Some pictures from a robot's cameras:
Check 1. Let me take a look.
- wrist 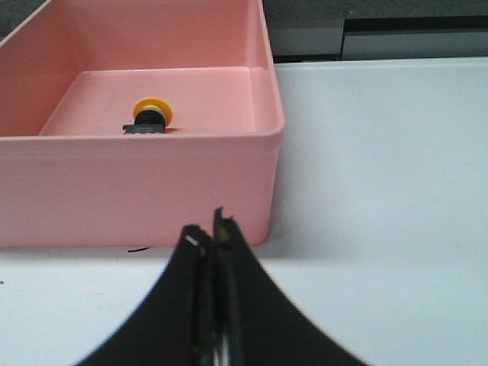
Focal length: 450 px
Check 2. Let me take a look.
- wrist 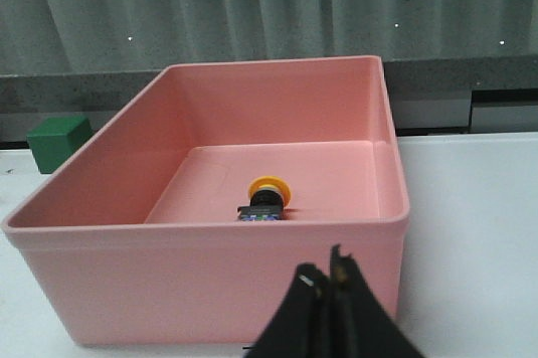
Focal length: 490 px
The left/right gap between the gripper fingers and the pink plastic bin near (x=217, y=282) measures 6.6 cm to the left.
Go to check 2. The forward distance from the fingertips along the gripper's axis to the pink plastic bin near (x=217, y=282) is 16.1 cm.
